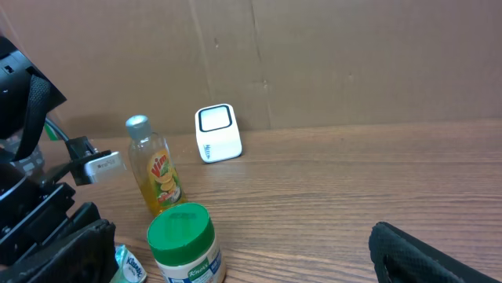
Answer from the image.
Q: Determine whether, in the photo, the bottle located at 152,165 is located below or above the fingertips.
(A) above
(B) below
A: A
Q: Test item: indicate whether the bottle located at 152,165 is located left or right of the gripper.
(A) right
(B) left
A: B
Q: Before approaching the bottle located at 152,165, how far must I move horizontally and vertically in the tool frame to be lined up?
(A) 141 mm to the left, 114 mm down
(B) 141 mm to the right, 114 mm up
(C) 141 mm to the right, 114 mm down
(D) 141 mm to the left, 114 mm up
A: A
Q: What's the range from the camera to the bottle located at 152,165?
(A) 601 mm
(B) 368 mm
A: B
